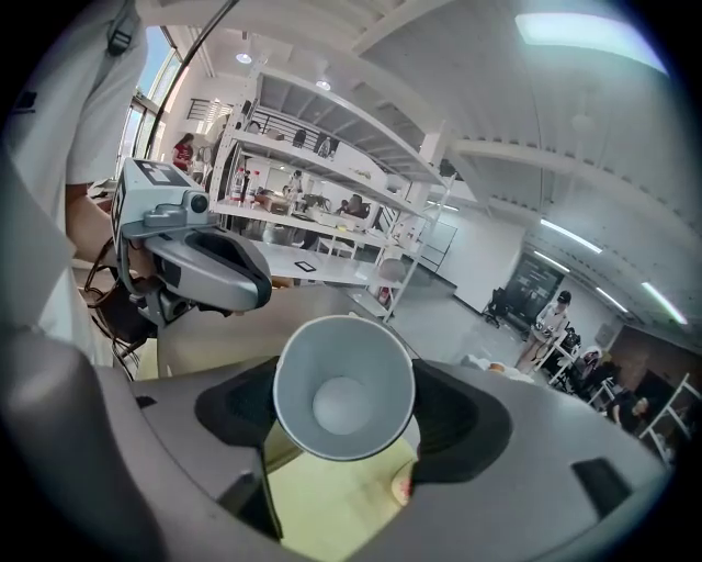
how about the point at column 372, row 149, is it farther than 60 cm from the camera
yes

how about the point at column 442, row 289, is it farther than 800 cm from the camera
no

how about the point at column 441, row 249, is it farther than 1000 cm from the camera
no

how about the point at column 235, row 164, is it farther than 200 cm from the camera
no

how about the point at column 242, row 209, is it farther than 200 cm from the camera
no

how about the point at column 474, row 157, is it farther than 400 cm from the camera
no

